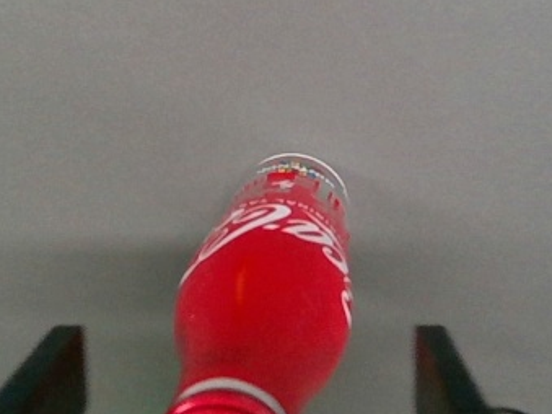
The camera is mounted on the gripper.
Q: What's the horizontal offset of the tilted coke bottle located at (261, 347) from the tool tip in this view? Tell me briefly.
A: 0.5 centimeters right, approximately.
